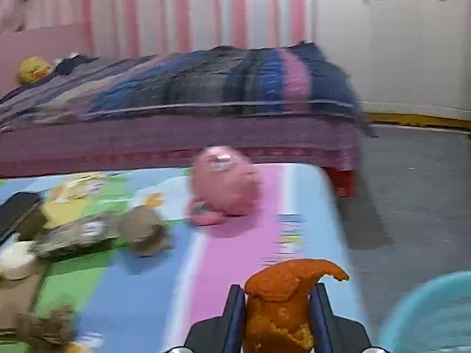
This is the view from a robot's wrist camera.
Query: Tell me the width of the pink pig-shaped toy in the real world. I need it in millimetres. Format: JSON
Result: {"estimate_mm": 86}
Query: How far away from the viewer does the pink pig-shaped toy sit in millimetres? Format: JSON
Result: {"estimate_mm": 396}
